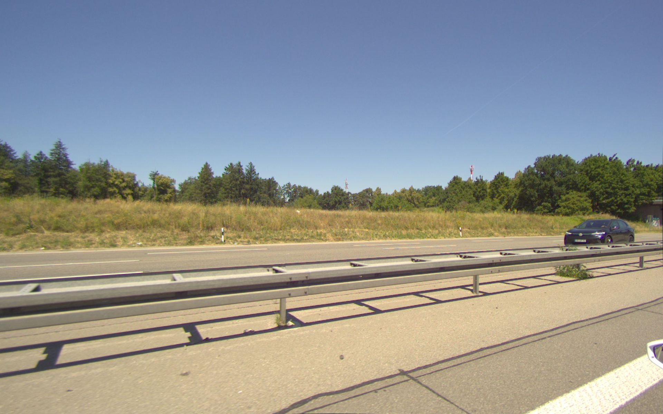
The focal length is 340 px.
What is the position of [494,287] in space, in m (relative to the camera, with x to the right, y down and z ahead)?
(3.24, 1.51, 6.86)

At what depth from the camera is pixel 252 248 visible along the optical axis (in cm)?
1729

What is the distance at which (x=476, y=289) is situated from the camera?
6.60 m

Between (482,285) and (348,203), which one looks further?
(348,203)

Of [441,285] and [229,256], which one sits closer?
[441,285]

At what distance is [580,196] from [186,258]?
83058 mm

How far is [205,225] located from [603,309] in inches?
938

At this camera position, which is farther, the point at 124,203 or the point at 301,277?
the point at 124,203

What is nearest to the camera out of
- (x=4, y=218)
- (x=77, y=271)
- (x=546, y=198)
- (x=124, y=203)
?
(x=77, y=271)

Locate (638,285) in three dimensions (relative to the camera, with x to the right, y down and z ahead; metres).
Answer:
(6.53, 1.57, 7.30)

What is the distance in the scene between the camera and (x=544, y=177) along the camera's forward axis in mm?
78476

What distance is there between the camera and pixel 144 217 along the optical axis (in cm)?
2292

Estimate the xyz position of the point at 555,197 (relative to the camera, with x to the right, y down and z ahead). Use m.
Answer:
(49.83, -2.65, 76.58)

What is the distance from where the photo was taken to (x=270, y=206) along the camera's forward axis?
2916 cm

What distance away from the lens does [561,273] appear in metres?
8.70

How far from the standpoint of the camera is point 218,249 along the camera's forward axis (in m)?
17.0

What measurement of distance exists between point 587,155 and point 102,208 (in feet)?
304

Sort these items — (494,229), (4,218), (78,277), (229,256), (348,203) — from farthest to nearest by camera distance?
1. (494,229)
2. (348,203)
3. (4,218)
4. (229,256)
5. (78,277)

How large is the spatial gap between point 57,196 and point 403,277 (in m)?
25.8

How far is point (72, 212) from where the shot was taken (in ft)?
70.9

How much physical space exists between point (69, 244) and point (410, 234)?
26088 millimetres

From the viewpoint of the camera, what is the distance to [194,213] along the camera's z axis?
82.5 feet

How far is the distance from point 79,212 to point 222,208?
9062 millimetres
